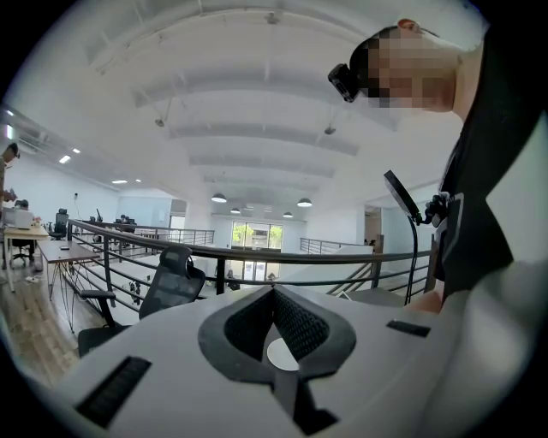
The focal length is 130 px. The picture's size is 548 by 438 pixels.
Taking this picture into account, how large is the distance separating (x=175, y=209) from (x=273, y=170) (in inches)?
173.18

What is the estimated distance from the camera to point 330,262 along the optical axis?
3.097 ft

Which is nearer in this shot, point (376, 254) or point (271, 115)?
point (376, 254)

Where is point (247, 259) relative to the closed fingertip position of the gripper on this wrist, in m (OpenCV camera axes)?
(-0.200, 0.222, 0.790)

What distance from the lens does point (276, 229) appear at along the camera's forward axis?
22.295 ft

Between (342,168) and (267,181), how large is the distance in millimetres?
3222

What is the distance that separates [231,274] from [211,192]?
5035 mm

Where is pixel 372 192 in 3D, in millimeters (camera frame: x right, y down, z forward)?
(2609, -753, 2895)

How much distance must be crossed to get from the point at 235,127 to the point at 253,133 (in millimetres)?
506

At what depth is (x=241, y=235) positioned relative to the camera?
262.28 inches

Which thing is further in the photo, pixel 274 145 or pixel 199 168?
pixel 199 168

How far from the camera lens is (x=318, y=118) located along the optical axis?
2.463 m

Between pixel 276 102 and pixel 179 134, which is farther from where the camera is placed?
pixel 179 134

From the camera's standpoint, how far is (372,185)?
9.444ft

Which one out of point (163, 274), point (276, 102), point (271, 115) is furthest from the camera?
point (271, 115)

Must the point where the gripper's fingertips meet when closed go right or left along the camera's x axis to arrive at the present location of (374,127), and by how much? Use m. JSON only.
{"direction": "right", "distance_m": 2.364}

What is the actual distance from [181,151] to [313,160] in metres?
4.646

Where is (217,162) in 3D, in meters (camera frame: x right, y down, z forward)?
(-2.150, -2.224, 4.454)

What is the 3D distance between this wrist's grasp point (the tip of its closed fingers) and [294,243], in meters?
6.948

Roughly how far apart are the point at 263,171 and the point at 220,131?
2332 mm

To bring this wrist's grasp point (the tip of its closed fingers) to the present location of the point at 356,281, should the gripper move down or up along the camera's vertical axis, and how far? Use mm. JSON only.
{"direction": "down", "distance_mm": 502}

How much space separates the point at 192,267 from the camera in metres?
0.709

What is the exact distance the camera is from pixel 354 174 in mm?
3599

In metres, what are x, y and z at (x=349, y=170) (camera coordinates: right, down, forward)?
(2.516, -1.686, 3.783)

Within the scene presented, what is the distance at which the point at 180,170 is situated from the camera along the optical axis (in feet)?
12.589

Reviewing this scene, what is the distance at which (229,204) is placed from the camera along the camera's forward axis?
6619mm

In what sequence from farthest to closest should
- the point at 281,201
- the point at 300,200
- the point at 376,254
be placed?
1. the point at 281,201
2. the point at 300,200
3. the point at 376,254
